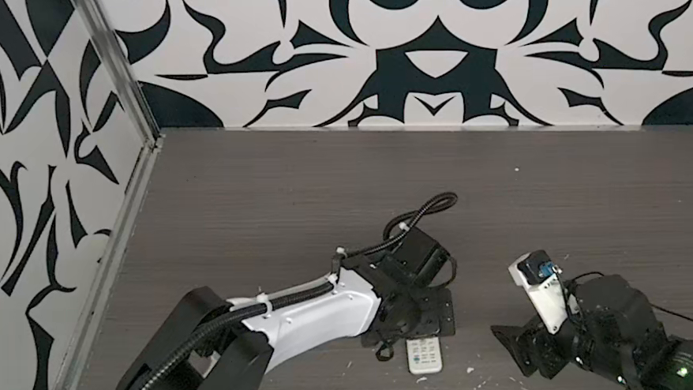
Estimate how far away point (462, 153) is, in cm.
125.8
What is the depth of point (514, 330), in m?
0.715
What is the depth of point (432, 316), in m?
0.826
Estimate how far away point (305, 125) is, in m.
1.258
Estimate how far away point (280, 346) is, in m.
0.532
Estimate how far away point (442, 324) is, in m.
0.837
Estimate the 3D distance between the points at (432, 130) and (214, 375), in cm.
85.6
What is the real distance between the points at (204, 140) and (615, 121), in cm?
86.2
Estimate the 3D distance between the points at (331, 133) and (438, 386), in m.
0.574
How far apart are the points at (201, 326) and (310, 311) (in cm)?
9.7
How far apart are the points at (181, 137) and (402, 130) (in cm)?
46.2
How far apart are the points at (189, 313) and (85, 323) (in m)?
0.648
